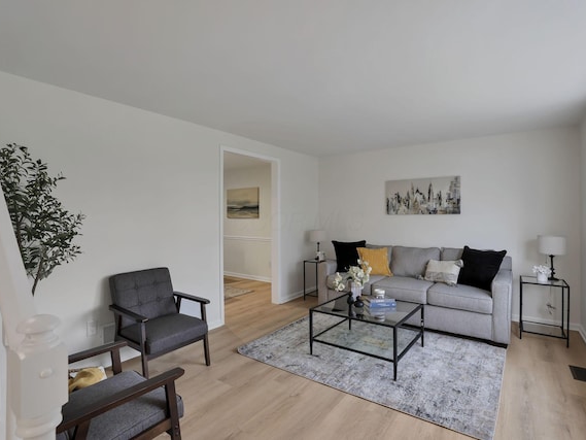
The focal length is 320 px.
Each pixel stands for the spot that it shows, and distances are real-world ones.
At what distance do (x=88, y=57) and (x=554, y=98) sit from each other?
3734 millimetres

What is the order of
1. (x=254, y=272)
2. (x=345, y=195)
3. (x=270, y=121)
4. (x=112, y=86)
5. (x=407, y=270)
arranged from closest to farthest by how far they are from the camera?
(x=112, y=86)
(x=270, y=121)
(x=407, y=270)
(x=345, y=195)
(x=254, y=272)

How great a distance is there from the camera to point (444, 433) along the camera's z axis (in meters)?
1.96

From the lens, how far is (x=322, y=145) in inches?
185

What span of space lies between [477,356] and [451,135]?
265cm

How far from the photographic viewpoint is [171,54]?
2076 millimetres

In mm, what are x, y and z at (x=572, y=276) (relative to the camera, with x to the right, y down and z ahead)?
(3261, 661, 3674)

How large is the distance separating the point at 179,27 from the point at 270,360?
2680 mm

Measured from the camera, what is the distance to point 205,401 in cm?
234

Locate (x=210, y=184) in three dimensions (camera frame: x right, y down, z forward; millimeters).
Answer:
(-967, -412, 3765)

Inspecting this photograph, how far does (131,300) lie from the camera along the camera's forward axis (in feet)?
9.21

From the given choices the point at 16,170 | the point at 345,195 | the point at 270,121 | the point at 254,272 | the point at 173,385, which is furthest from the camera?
the point at 254,272

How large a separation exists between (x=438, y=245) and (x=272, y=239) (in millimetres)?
2409

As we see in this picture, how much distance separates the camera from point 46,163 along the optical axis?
8.27ft

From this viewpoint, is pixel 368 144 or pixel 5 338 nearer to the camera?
pixel 5 338

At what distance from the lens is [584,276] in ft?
11.3

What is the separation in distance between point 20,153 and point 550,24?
3.55 metres

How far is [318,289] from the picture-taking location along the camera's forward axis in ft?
14.8

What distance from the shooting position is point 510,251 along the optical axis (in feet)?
13.1

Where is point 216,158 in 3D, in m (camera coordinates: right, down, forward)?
(-0.91, -0.74, 3.84)

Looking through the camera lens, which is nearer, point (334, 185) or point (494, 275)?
point (494, 275)

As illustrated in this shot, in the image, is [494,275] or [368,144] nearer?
[494,275]

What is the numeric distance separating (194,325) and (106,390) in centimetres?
108
